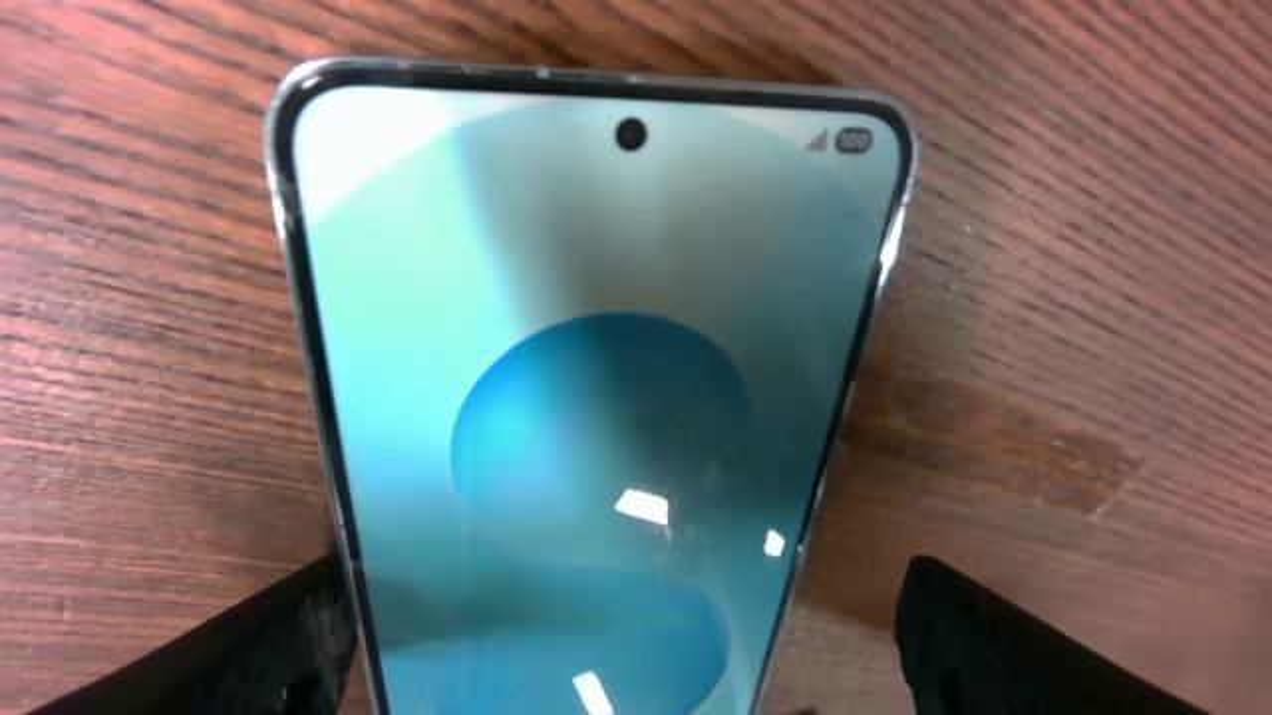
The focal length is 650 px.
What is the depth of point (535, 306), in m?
0.073
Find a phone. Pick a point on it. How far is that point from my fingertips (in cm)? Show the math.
Where the fingertips would meet: pixel (630, 587), depth ≈ 9.5 cm
Phone: pixel (589, 245), depth ≈ 7.0 cm
Forward = object depth − fingertip depth = 7.0 − 9.5 = -2.5 cm
Right of the fingertips ≈ -0.4 cm
Down from the fingertips ≈ -4.6 cm
Straight-line distance = √(forward² + right² + down²) = √((-2.5)² + (-0.4)² + (-4.6)²) = 5.3 cm
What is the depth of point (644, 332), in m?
0.077
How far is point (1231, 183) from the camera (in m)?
0.102
